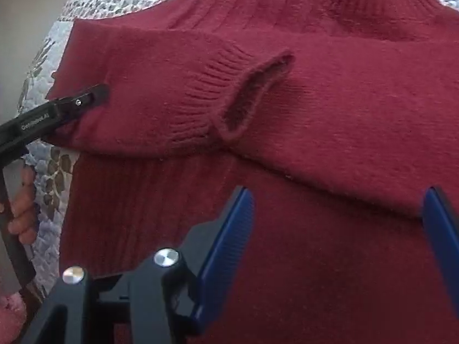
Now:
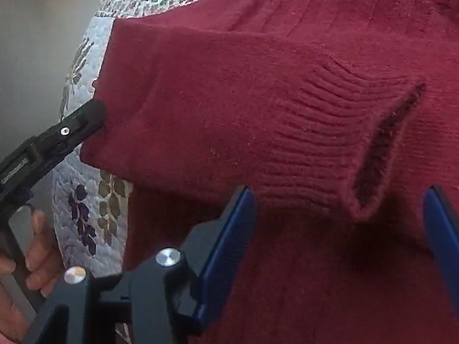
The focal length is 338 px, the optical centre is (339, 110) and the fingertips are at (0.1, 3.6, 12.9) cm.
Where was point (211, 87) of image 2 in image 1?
[146, 69]
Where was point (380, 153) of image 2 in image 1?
[249, 99]
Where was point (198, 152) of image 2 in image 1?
[131, 117]
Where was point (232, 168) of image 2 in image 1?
[152, 123]
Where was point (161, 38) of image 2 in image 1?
[114, 36]
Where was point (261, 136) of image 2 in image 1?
[175, 97]
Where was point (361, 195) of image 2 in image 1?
[229, 123]
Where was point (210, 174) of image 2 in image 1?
[136, 131]
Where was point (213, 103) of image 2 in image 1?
[146, 80]
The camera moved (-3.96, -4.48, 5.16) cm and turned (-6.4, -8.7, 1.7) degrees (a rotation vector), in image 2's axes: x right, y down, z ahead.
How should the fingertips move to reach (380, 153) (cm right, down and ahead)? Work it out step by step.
Same point in image 1: (249, 99)
Lens distortion: small
With the camera's turn undone = (249, 99) rotated by (6.4, 8.7, -1.7) degrees = (301, 64)
Disparity in y = 64 − 153 = -89 px
Pixels from centre = 64 − 110 = -46 px
Depth = (focal length × move down − pixels from centre × move ahead) / disparity = (338 × (-4.48) − (-46) × 5.16) / (-89) = (-1514.24 − (-237.36)) / (-89) = -1276.88 / (-89) = 14.3 cm
Right of the camera = (x − centre x) × depth / focal length = (380 − 339) × 14.3 / 338 = 1.7 cm
Down from the camera = (y − centre y) × depth / focal length = (153 − 110) × 14.3 / 338 = 1.8 cm
From the fingertips = (right, down, depth) − fingertips = (1.7, 1.8, 14.3) − (0.1, 3.6, 12.9) = (1.6, -1.8, 1.4) cm
Would closing now pinch that exact spot? no
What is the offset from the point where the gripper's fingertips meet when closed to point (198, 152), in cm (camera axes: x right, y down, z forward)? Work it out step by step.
Same point in image 1: (131, 117)
Lens distortion: large, but it mostly cancels out here
With the camera's turn undone = (131, 117) rotated by (6.4, 8.7, -1.7) degrees = (195, 85)
Disparity in y = 85 − 152 = -67 px
Pixels from centre = 85 − 110 = -25 px
Depth = (focal length × move down − pixels from centre × move ahead) / disparity = (338 × (-4.48) − (-25) × 5.16) / (-67) = (-1514.24 − (-129)) / (-67) = -1385.24 / (-67) = 20.7 cm
Right of the camera ≈ -9.2 cm
Down from the camera ≈ 2.8 cm
From the fingertips = (right, down, depth) − fingertips = (-9.2, 2.8, 20.7) − (0.1, 3.6, 12.9) = (-9.3, -0.8, 7.8) cm
Would closing now pinch that exact spot? no
